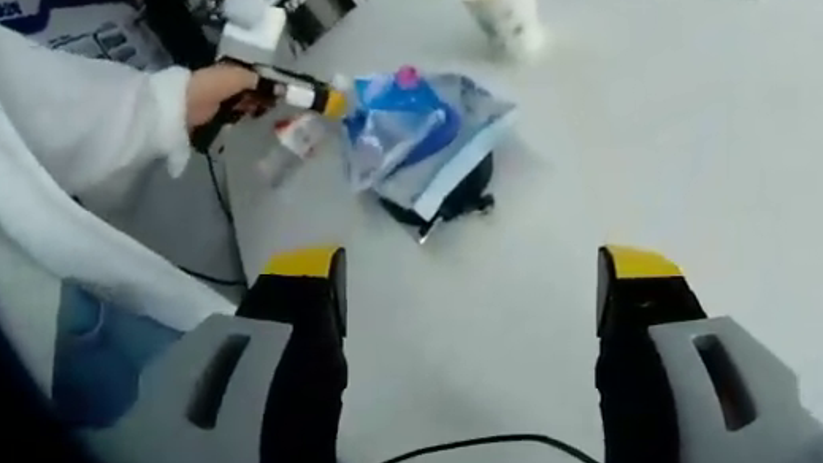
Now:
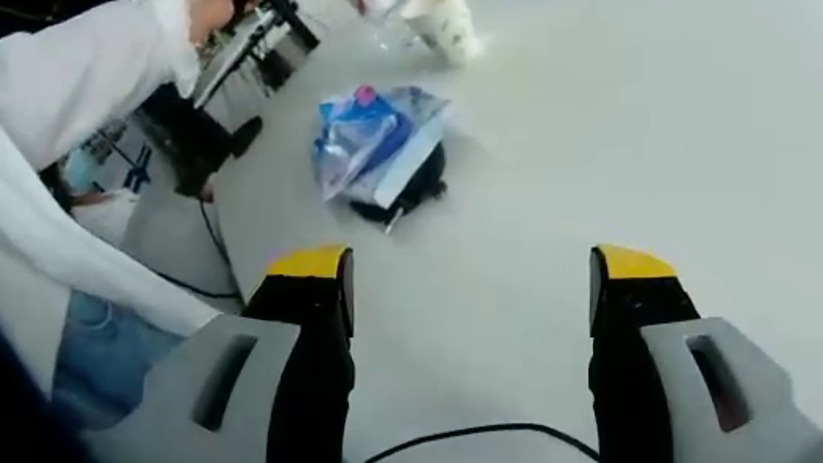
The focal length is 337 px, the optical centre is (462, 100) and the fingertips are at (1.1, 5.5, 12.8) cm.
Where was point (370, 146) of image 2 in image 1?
[410, 141]
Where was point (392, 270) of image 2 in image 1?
[423, 280]
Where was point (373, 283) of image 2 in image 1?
[398, 292]
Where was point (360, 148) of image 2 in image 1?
[399, 142]
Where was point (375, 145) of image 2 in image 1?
[416, 141]
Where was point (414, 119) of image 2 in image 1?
[465, 118]
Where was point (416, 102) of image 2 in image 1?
[466, 94]
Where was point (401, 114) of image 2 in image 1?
[450, 110]
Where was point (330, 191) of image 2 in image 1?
[360, 184]
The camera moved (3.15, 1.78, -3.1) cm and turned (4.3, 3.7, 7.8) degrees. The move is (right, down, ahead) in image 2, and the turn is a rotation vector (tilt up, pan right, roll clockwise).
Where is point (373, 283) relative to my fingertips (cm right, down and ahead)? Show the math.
Same point in image 1: (398, 292)
Lens distortion: significant, but it mostly cancels in the depth
With the camera's turn undone = (398, 292) rotated by (-4.3, -3.7, -7.8) degrees = (402, 339)
Disparity in y = 339 − 283 = 56 px
Pixels from centre = 339 − 100 = 239 px
Depth = (focal length × move down − pixels from centre × move ahead) / disparity = (337 × 1.78 − 239 × (-3.1)) / 56 = (599.86 − (-740.9)) / 56 = 1340.76 / 56 = 23.9 cm
Right of the camera ≈ -7.3 cm
Down from the camera ≈ 14.9 cm
Offset = (right, down, depth) − fingertips = (-7.3, 14.9, 23.9) − (1.1, 5.5, 12.8) = (-8.4, 9.4, 11.1) cm
Between the fingers? no
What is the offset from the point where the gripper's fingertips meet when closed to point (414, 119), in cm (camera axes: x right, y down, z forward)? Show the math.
Same point in image 1: (465, 118)
Lens distortion: small
With the camera's turn undone = (465, 118) rotated by (-4.3, -3.7, -7.8) degrees = (447, 144)
Disparity in x = 447 − 414 = 33 px
Pixels from centre = 447 − 462 = -15 px
Depth = (focal length × move right − pixels from centre × move ahead) / disparity = (337 × 3.15 − (-15) × (-3.1)) / 33 = (1061.55 − 46.5) / 33 = 1015.05 / 33 = 30.8 cm
Right of the camera = (x − centre x) × depth / focal length = (414 − 462) × 30.8 / 337 = -4.4 cm
Down from the camera = (y − centre y) × depth / focal length = (119 − 100) × 30.8 / 337 = 1.7 cm
Offset = (right, down, depth) − fingertips = (-4.4, 1.7, 30.8) − (1.1, 5.5, 12.8) = (-5.5, -3.8, 18.0) cm
Between the fingers? no
